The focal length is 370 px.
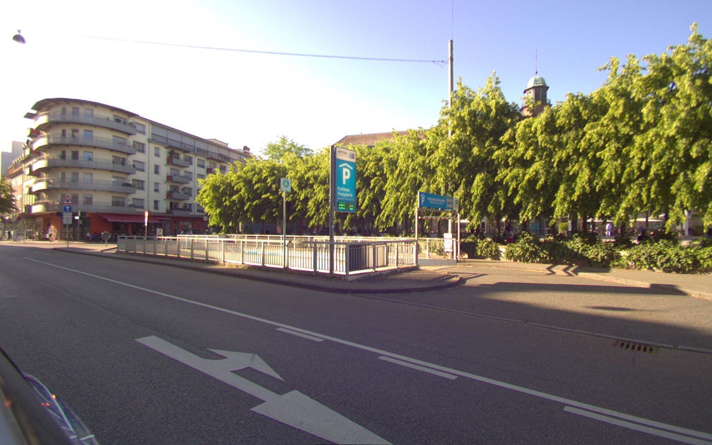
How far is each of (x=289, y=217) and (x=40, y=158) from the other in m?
48.2

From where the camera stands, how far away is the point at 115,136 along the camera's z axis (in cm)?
5256

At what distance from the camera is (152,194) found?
193 feet

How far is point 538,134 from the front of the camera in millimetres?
14887

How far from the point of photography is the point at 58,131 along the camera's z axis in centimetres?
4916

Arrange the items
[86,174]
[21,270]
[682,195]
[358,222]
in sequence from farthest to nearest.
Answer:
[86,174] → [358,222] → [21,270] → [682,195]

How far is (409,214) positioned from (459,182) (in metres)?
4.51

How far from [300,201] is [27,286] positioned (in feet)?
65.9

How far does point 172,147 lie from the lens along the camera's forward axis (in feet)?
207

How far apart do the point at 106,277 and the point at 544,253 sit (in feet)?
52.4

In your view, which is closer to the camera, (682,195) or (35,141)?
(682,195)

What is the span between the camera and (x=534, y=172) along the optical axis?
14009 mm

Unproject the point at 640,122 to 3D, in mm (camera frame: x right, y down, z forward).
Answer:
(9602, -3198, 12267)

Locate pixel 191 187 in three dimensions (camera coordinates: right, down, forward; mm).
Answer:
(-28992, -6047, 67449)

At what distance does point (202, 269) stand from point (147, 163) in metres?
51.9

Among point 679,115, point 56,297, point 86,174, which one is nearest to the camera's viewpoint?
point 56,297

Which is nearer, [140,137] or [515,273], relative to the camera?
[515,273]

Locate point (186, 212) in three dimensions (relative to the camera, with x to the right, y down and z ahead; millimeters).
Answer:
(-28431, -1471, 64250)

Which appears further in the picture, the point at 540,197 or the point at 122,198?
the point at 122,198

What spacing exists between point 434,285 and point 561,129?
953cm

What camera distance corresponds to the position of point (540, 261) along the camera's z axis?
15.2 meters

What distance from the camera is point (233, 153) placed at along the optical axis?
79.3 meters

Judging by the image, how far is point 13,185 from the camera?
71079 mm
